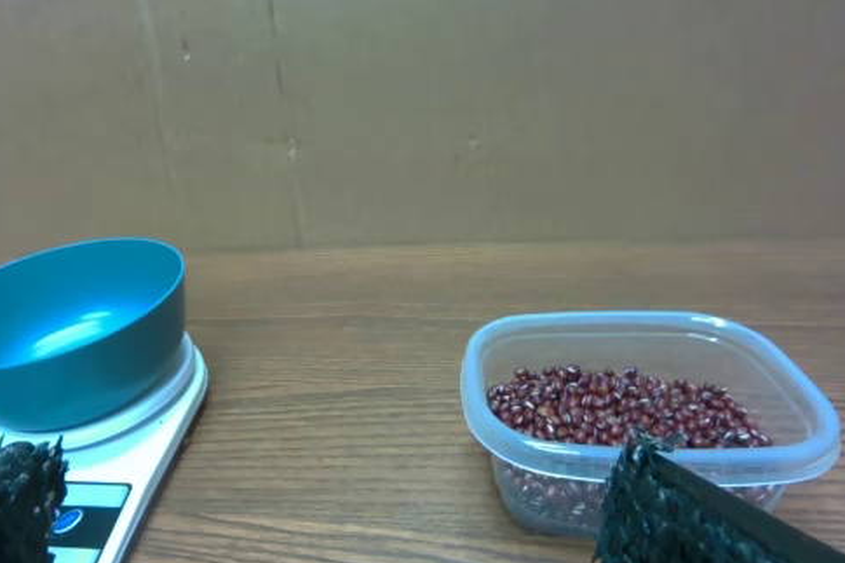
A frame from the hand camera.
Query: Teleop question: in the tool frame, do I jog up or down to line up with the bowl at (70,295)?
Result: down
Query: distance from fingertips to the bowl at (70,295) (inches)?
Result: 15.9
